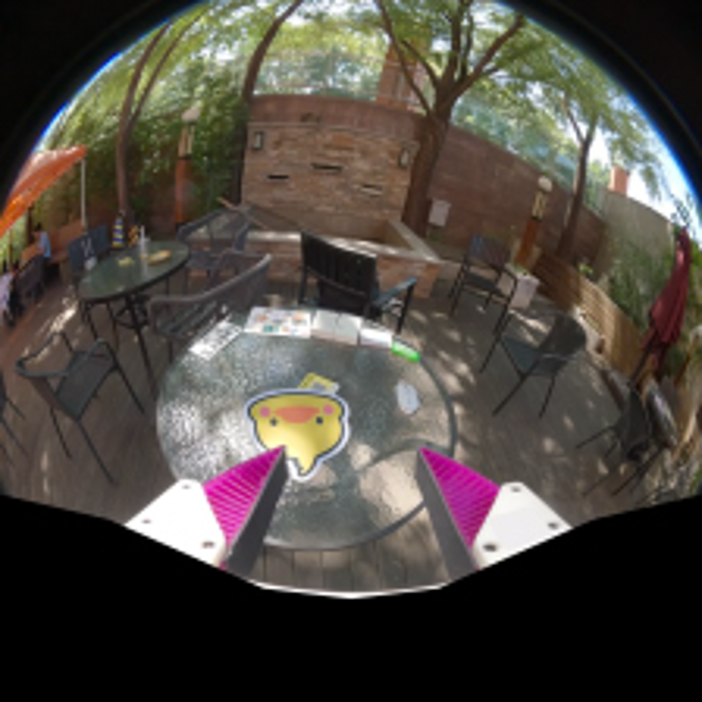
Prompt: Which is the closer of the two, the point at (368, 402) or the point at (418, 249)? Answer in a sentence.
Response: Measured from the camera, the closer of the point at (368, 402) and the point at (418, 249) is the point at (368, 402).

Prompt: From the camera, how far is the point at (468, 459)? Answer in a sentence.
Response: From where the picture was taken, the point at (468, 459) is about 1.43 m away.

Prompt: Please estimate how far the point at (280, 408) lies from the point at (468, 459). Answer in a sentence.
Response: The point at (280, 408) and the point at (468, 459) are 1.28 m apart.

Prompt: The point at (484, 170) closer than the point at (280, 408)? Yes or no?
Response: No

Prompt: Length of the straight line joining the point at (421, 283) and the point at (484, 170)? Answer in a sentence.
Response: A straight line from the point at (421, 283) to the point at (484, 170) would be 3.13 m long.

